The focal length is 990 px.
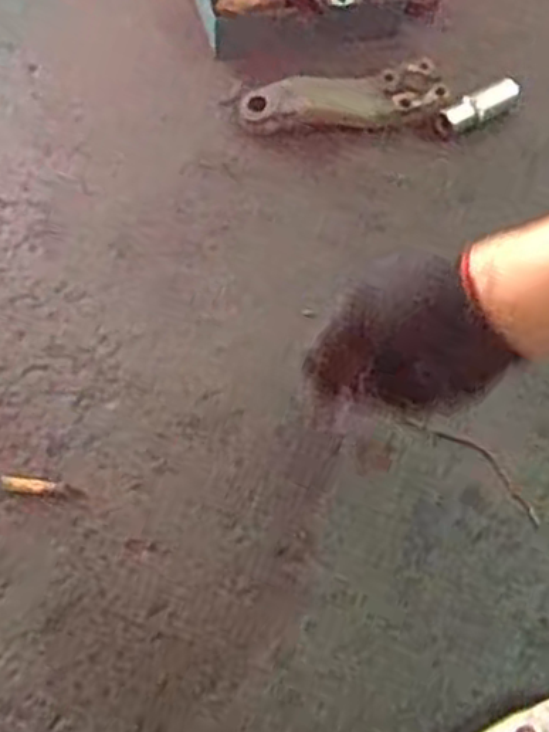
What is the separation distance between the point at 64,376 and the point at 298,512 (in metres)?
0.196

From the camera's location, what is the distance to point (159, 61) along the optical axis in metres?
0.894

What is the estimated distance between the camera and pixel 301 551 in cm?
66.7

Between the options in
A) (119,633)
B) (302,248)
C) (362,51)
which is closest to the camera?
(119,633)

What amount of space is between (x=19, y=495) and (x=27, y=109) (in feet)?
1.171

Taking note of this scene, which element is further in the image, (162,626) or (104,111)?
(104,111)

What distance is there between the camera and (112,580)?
0.653m

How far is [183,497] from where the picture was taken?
2.230 feet

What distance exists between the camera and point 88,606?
64.5 cm

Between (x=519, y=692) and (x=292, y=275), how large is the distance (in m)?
0.344

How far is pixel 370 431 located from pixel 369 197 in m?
0.222

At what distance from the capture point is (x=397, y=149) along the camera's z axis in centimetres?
83.5

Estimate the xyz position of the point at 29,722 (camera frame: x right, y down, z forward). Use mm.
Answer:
(-145, 210, 608)

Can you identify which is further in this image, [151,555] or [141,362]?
[141,362]

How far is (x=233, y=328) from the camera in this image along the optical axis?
753 millimetres

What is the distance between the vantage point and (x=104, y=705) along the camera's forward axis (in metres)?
0.620

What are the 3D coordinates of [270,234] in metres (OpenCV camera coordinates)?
(-0.003, -0.107, 0.798)

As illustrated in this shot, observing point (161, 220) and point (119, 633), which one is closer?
point (119, 633)

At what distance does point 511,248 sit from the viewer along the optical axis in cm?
51.6

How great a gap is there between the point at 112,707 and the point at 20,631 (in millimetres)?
74

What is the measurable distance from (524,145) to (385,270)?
17.9cm

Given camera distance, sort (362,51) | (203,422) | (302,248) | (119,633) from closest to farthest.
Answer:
(119,633), (203,422), (302,248), (362,51)

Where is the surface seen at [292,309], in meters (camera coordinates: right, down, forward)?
(0.014, -0.044, 0.762)
